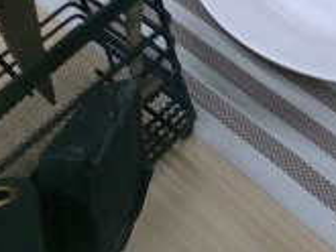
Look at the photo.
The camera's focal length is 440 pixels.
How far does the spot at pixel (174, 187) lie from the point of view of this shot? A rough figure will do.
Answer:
roughly 0.23 m
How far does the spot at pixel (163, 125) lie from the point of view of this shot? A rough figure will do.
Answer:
roughly 0.23 m
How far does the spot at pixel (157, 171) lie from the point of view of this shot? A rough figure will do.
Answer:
roughly 0.24 m
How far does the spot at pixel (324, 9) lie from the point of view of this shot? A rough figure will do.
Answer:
roughly 0.26 m
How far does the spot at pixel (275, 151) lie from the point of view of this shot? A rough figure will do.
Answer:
roughly 0.23 m
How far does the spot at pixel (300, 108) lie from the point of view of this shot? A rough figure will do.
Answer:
roughly 0.24 m
